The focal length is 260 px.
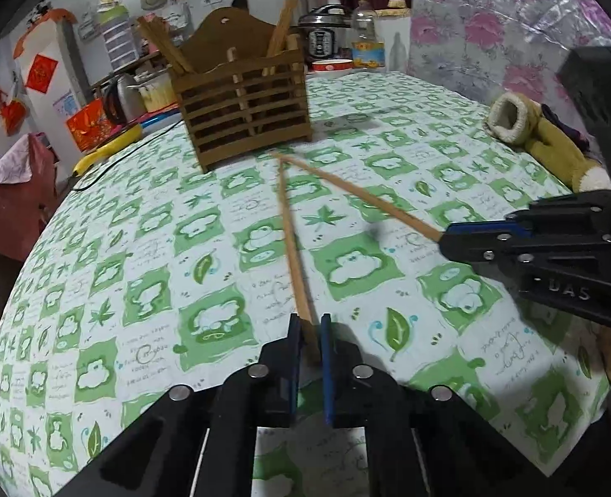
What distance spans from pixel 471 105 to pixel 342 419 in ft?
1.973

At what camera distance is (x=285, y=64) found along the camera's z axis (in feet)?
0.753

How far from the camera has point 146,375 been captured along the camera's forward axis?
11.2 cm

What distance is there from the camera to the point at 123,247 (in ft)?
0.649

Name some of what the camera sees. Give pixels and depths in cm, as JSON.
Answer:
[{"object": "slatted holder", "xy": [242, 112], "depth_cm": 24.7}, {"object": "tablecloth", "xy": [143, 265], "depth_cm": 17.5}]

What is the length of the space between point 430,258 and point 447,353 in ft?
0.212

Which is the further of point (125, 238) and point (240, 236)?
point (125, 238)

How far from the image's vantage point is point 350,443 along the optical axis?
82mm

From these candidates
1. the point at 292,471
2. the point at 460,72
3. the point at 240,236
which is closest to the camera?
the point at 292,471

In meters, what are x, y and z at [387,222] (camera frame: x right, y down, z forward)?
(0.059, -0.019, 0.177)

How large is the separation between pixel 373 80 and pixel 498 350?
68.9cm

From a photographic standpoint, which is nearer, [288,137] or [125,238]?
[125,238]

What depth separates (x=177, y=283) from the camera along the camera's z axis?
0.521ft

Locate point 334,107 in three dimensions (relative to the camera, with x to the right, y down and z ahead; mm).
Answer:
(49, -239, 385)

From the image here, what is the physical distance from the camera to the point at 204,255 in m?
0.175

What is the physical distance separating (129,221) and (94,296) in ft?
0.323

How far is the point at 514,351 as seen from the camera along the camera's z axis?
9.3 centimetres

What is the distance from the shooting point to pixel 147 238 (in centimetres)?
20.0
